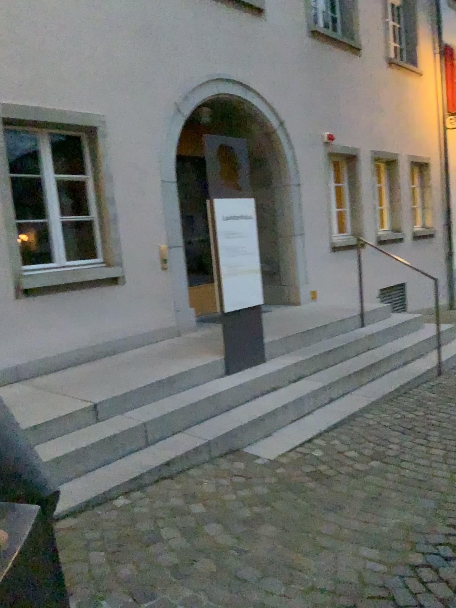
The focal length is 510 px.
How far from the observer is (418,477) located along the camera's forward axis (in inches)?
121

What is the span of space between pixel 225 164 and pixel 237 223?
508 mm

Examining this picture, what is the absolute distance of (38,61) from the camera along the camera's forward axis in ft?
14.4

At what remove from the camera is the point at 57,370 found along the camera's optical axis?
4.43 metres

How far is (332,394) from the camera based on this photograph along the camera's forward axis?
4438 mm

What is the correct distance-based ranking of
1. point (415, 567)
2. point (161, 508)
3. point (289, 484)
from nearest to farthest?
point (415, 567) → point (161, 508) → point (289, 484)

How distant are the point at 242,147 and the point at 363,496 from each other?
299 centimetres

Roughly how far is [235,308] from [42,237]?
73.5 inches

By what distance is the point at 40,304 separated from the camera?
14.5 ft

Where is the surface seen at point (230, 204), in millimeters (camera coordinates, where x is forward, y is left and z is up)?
(4293, -29, 790)

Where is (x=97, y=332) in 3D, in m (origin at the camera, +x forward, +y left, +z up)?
(4.84, 1.24, -0.34)

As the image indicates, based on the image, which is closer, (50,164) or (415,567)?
(415,567)

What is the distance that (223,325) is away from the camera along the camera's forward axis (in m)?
4.33

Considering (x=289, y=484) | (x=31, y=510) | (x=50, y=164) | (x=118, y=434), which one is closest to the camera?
(x=31, y=510)

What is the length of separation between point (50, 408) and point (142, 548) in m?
1.39

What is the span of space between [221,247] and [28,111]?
2017 mm

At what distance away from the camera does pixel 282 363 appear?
4.44m

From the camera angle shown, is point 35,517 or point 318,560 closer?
point 35,517

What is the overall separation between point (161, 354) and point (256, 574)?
2646 millimetres

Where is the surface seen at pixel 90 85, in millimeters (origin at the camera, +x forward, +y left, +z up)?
(4699, 1270, 1968)

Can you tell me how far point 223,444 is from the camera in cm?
351

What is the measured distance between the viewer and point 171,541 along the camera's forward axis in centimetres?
240

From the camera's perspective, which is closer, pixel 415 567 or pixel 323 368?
pixel 415 567
